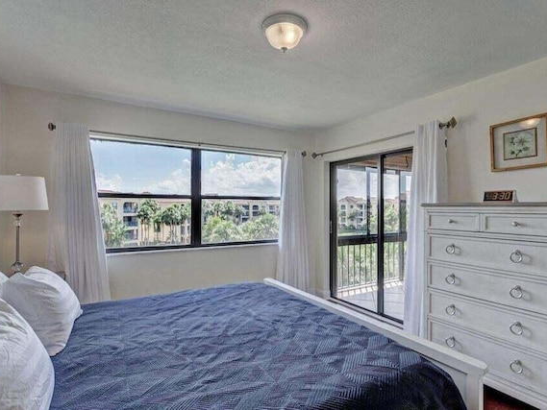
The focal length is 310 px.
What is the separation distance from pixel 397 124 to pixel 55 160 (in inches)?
134

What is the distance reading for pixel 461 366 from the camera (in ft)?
4.47

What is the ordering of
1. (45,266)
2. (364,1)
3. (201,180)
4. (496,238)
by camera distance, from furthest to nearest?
(201,180) > (45,266) > (496,238) > (364,1)

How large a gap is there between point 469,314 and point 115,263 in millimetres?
3188

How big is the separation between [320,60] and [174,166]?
6.82 ft

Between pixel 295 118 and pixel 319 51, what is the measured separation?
1629 millimetres

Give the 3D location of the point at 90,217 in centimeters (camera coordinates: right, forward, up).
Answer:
(-174, 301, -12)

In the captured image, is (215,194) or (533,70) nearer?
(533,70)

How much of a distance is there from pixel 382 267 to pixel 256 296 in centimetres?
193

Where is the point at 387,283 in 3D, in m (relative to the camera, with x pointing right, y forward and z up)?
(1.34, 3.63, -0.92)

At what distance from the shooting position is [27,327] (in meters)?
1.24

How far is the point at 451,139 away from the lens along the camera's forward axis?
2818 mm

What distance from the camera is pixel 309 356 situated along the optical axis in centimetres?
140

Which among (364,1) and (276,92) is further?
(276,92)

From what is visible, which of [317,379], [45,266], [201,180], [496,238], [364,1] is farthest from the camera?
[201,180]

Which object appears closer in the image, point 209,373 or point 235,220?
point 209,373

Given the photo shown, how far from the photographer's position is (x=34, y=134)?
9.55 ft

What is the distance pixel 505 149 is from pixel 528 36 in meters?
0.83

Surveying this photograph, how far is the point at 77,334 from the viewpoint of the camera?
1682 millimetres

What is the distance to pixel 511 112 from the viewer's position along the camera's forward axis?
2.40m

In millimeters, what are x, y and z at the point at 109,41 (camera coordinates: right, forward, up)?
(-1089, 2090, 1085)

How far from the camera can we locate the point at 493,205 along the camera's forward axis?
205 cm

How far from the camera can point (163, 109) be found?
346 centimetres
